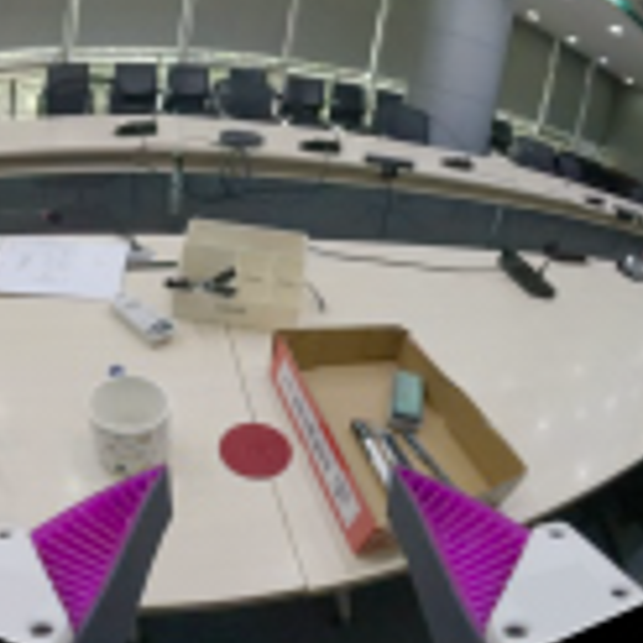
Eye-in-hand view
Input: The open cardboard box at (394,415) and the round red coaster-like disc at (258,452): distance? Measure in meters. Leave out the unit.
Output: 0.19
Input: Is the gap between the camera and the round red coaster-like disc at (258,452) smaller than 1 meter?
Output: yes
Input: Where along the depth axis is the open cardboard box at (394,415), counting from the camera? Measure in meters. Leave out the unit.
Output: 0.62
Input: At what distance from the camera does the surface at (243,640) appear? Measure in meters. Leave out the unit.
Output: 0.98
Input: From where this photo was taken, how far away is the surface at (96,70)? Measure in meters. Leave out the unit.
Output: 4.21
